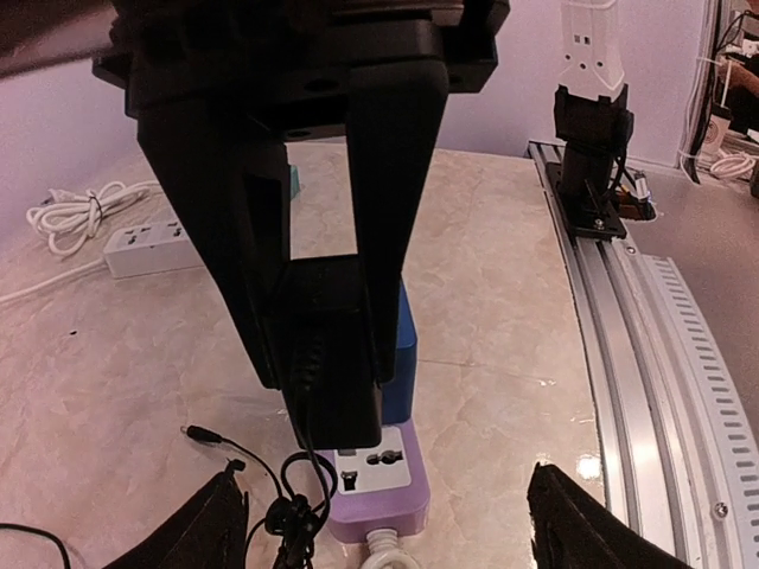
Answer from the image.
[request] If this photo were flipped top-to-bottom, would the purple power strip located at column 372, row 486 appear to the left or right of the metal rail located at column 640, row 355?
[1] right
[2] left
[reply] 2
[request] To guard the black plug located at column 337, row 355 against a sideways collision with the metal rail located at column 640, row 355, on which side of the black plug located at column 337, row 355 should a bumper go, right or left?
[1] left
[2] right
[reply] 2
